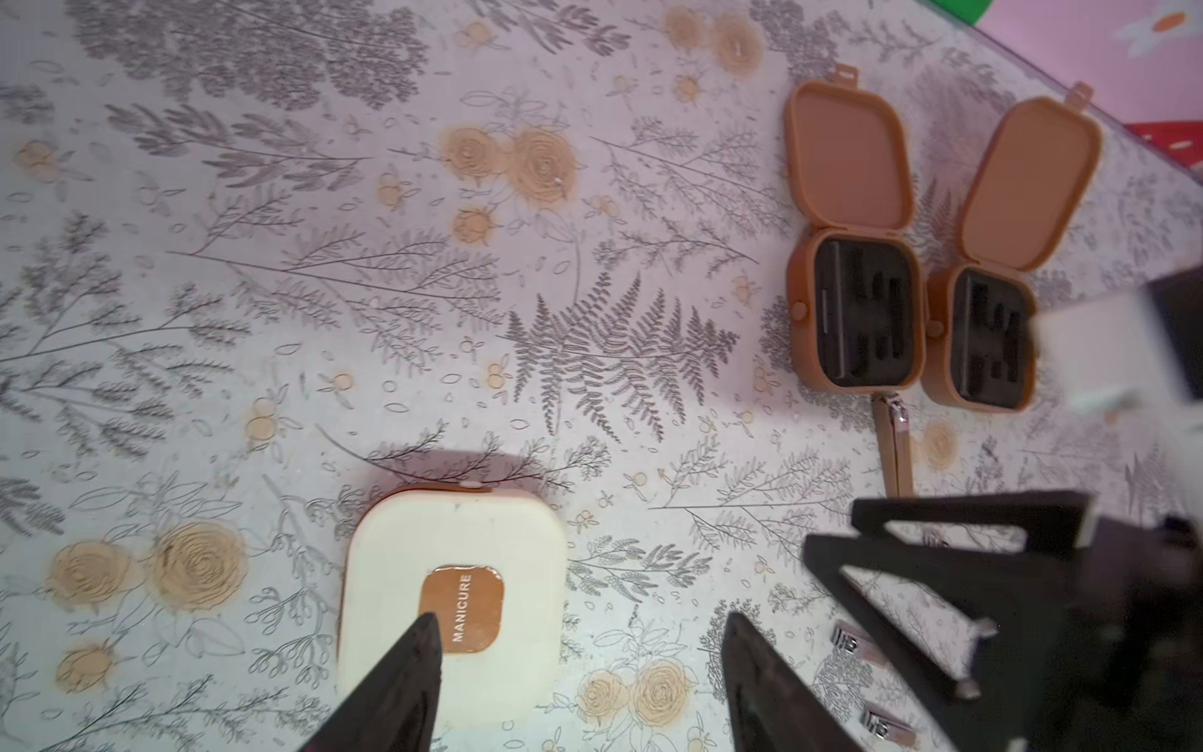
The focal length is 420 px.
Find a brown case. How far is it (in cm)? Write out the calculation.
Pixel: (846, 145)
Endpoints: (838, 64), (863, 393)
Apparent size = sqrt((863 - 838)**2 + (393 - 64)**2) = 330 px
Physical size ~ 23.0 cm
Depth = focal length * physical size / apparent size = 420 * 23.0 / 330 = 29.3 cm
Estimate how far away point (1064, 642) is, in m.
0.120
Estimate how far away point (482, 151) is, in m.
0.239
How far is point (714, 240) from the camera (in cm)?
28.0
